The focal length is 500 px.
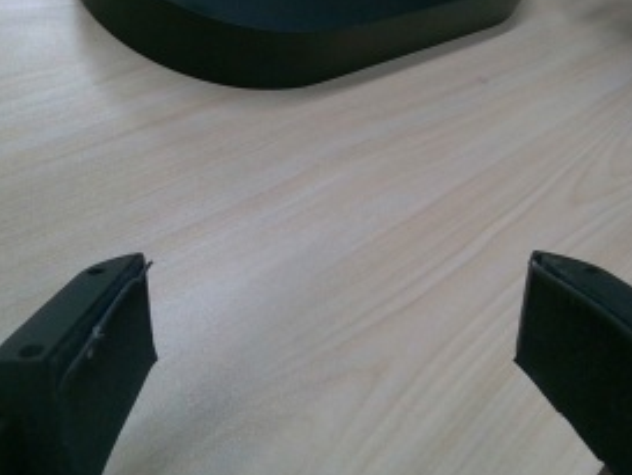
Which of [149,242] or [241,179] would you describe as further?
[241,179]

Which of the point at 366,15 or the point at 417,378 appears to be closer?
the point at 417,378

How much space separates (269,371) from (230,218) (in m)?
0.056

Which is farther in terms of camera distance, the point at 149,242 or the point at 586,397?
the point at 149,242

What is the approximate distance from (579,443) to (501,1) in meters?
0.236

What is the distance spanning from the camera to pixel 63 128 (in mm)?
174

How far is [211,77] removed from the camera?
8.17 inches

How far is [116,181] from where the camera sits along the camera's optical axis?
0.170m

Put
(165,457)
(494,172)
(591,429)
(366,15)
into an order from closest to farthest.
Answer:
(591,429), (165,457), (494,172), (366,15)

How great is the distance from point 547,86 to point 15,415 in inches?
12.06

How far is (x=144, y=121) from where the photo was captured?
187 millimetres

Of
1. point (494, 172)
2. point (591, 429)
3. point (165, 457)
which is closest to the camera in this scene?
point (591, 429)

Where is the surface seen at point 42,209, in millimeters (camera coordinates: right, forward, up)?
(-87, 155, 9)

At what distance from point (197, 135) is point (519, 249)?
13.9 centimetres

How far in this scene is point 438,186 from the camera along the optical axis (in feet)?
0.721

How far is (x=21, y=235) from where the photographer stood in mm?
148

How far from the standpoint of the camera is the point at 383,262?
188mm

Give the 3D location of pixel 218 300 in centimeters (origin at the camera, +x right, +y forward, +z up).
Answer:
(-3.1, 15.9, -2.0)

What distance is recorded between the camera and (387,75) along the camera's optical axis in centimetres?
25.2

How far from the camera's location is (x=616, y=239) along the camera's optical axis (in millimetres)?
239

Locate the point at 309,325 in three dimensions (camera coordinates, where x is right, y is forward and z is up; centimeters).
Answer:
(-0.3, 16.4, -2.9)

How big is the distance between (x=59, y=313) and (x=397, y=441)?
4.47 inches

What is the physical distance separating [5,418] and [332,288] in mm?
120
